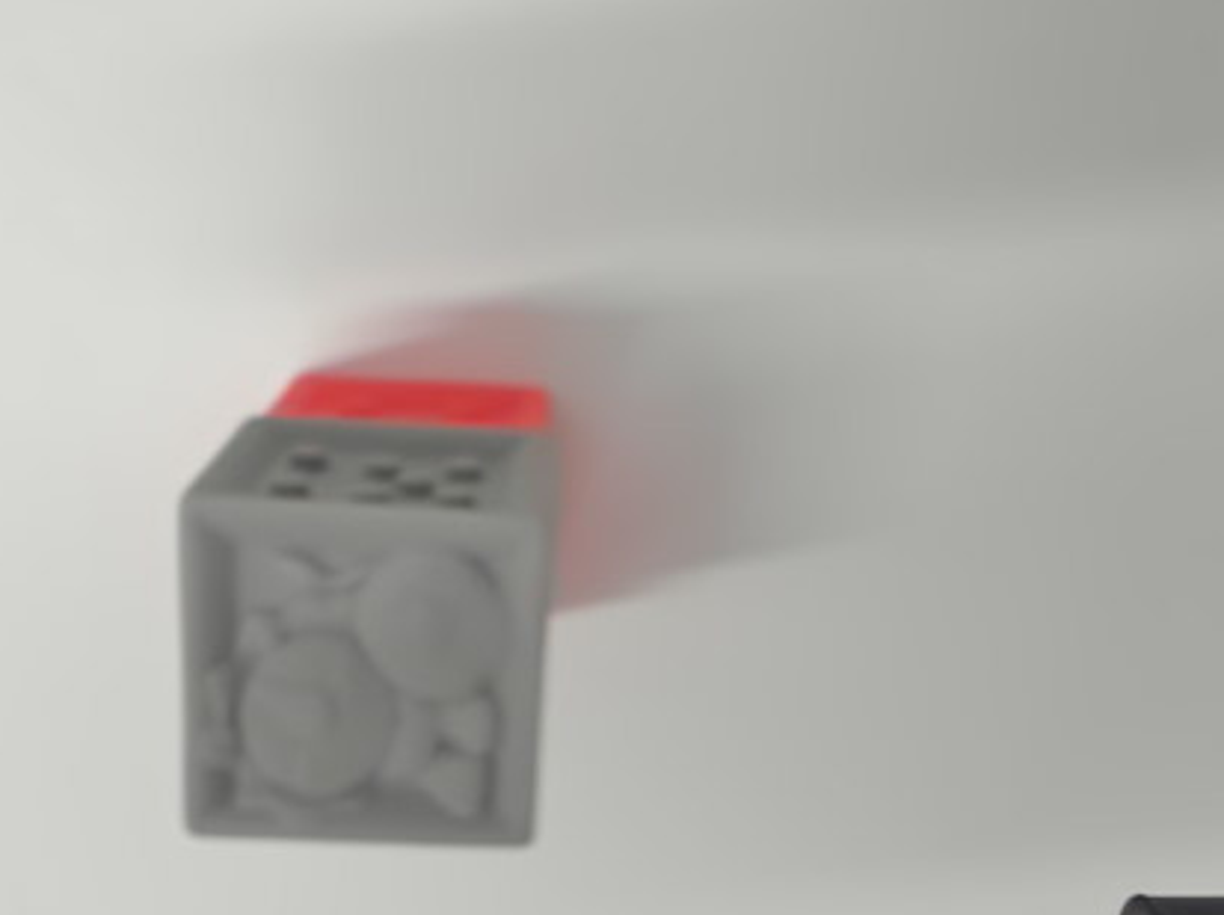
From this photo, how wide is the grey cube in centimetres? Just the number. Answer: 5.2
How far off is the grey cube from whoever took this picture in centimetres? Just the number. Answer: 21.7
